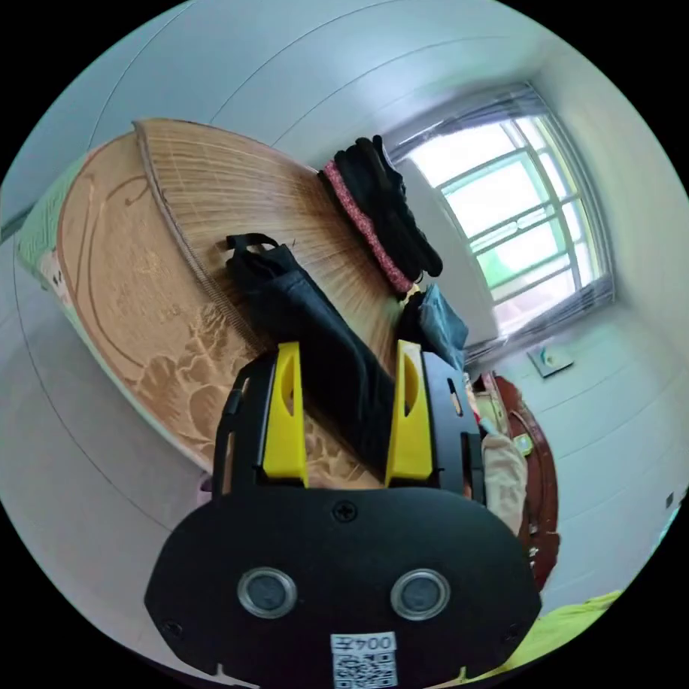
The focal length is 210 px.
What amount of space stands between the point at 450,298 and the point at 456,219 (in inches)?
46.59

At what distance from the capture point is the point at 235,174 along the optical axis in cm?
33.1

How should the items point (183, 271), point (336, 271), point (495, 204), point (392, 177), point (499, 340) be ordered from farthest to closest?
1. point (499, 340)
2. point (495, 204)
3. point (392, 177)
4. point (336, 271)
5. point (183, 271)

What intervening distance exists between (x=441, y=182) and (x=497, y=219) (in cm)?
97.1

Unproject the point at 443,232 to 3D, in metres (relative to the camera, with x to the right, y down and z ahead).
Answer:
(1.388, -1.568, 2.550)

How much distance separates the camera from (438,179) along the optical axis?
2.224 metres

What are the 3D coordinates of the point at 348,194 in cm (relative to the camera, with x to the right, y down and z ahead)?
(2.0, -68.4, 82.7)

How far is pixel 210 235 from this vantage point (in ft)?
0.843

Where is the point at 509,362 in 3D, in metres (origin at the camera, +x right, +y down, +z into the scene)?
(2.783, 0.289, 2.924)

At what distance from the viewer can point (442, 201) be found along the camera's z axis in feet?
7.671

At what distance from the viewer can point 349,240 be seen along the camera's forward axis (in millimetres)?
824

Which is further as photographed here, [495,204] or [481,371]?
[481,371]

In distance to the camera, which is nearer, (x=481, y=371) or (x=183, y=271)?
(x=183, y=271)

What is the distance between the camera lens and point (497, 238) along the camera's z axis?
7.802 feet

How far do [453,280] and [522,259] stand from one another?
122.3 cm

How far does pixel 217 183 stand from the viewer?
0.285 metres

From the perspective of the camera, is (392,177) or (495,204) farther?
(495,204)

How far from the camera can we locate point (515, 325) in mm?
2893

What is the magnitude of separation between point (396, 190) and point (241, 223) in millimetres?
746

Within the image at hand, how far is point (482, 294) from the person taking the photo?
2.812 meters

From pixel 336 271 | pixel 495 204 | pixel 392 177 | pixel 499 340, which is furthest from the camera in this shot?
pixel 499 340

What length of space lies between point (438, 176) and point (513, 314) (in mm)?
2448

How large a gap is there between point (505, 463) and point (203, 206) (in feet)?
5.737
